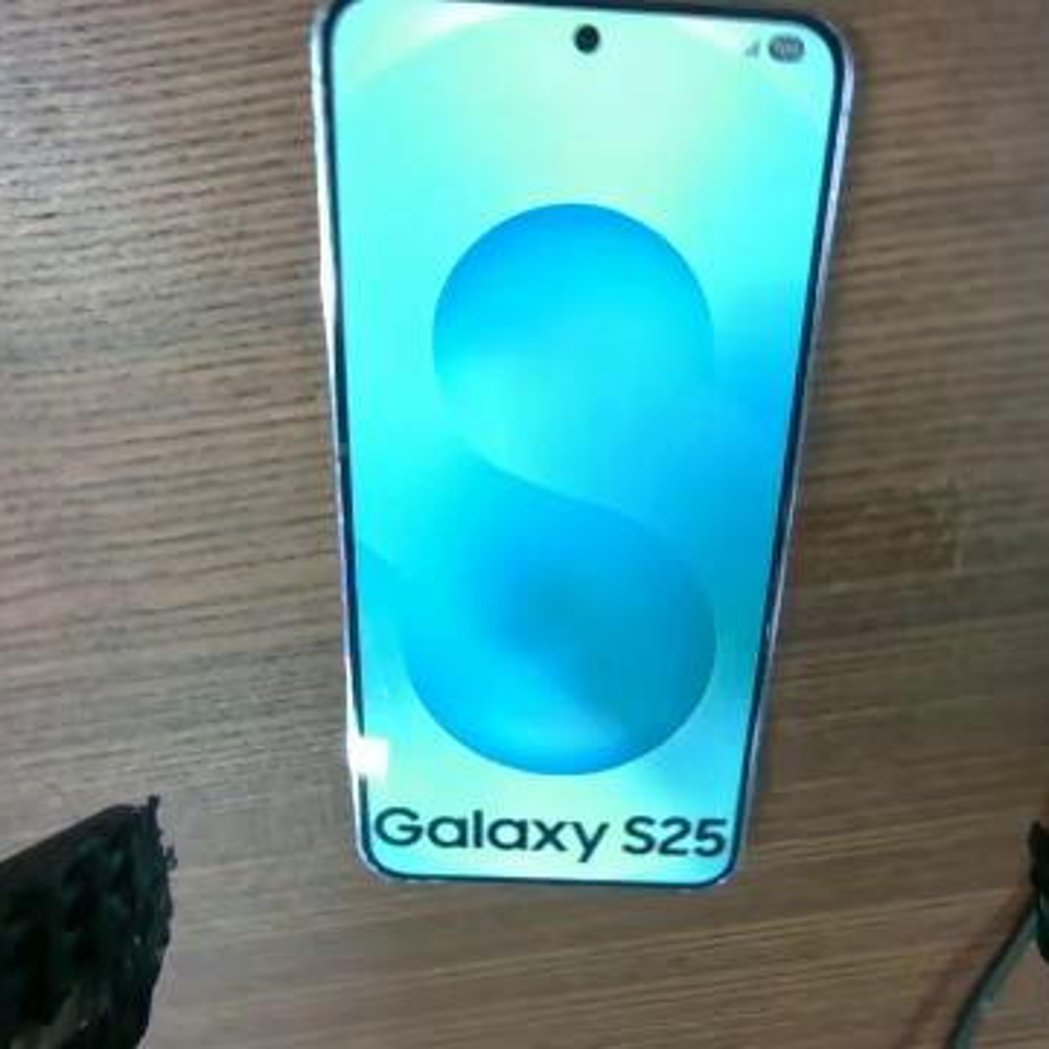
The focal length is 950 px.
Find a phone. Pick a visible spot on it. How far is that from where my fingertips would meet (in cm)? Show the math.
Where the fingertips would meet: pixel (612, 861), depth ≈ 9.5 cm
Phone: pixel (578, 155), depth ≈ 12.9 cm
Forward = object depth − fingertip depth = 12.9 − 9.5 = 3.4 cm
Right of the fingertips ≈ -0.5 cm
Down from the fingertips ≈ -8.4 cm
Total distance = √(forward² + right² + down²) = √(3.4² + (-0.5)² + (-8.4)²) = 9.1 cm
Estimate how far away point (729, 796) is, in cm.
17.0
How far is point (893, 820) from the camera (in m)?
0.186
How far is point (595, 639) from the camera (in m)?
0.157
